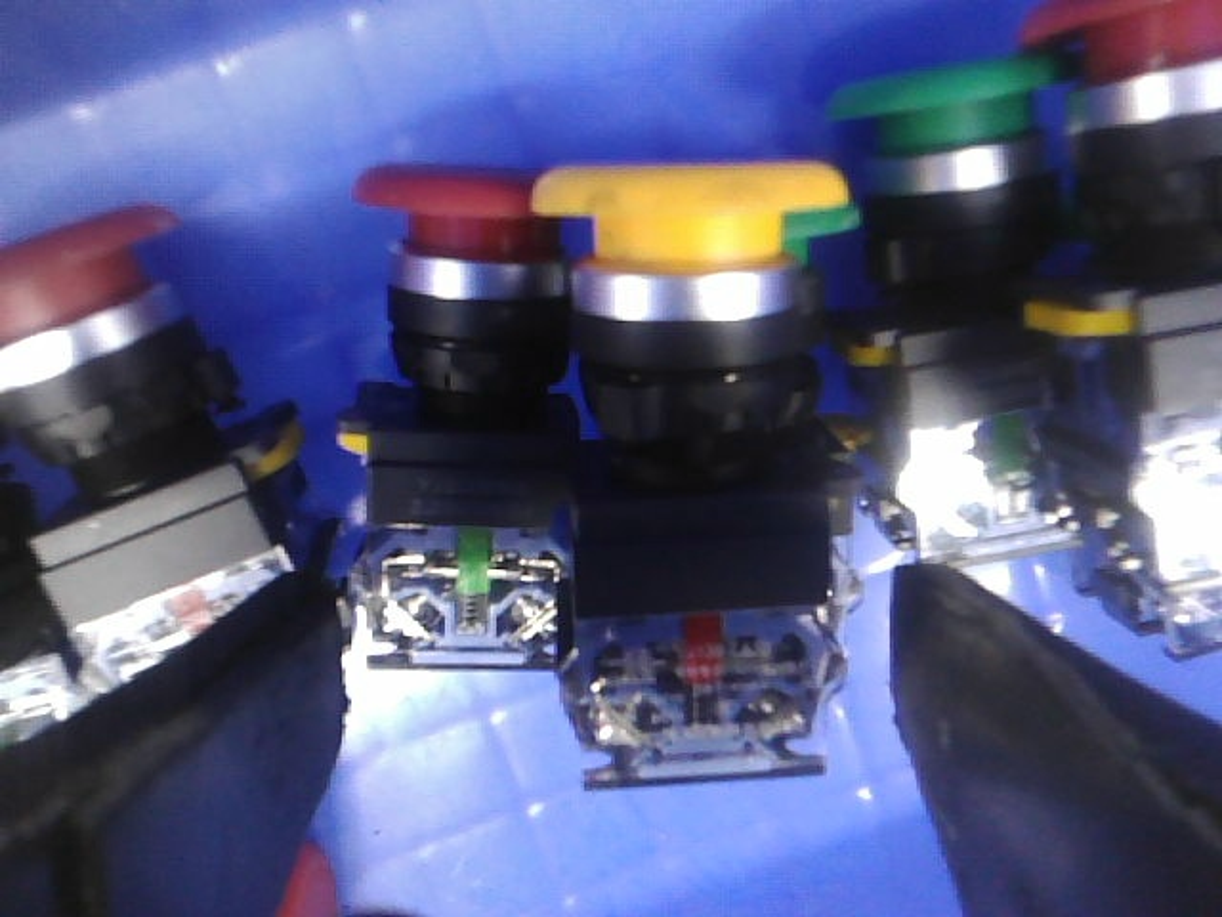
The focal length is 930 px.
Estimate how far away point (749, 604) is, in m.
0.120
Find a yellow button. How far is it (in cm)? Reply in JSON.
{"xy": [663, 218], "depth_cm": 10.9}
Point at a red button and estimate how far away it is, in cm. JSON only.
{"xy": [468, 214], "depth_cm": 13.3}
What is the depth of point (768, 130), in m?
0.167
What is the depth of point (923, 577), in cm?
10.2
